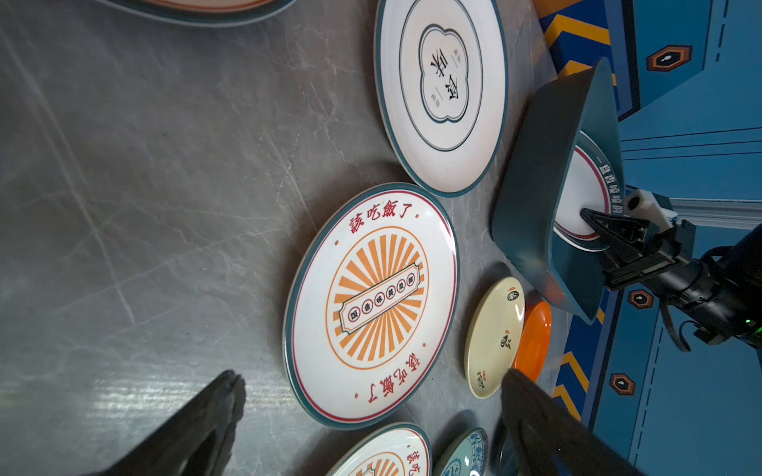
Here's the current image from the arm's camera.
Q1. Advancing 100 millimeters: do the gripper fingertips pass the teal-rimmed plate @ column 440, row 62? Yes or no?
A1. no

Q2. Is the teal-banded plate @ column 466, row 460 at a distance of more than 700 millimeters from the gripper's fingertips, in a straight line? Yes or no?
A2. no

Q3. which direction should the gripper slide sideways so it gets closer to the teal-rimmed plate @ column 440, row 62?
A3. right

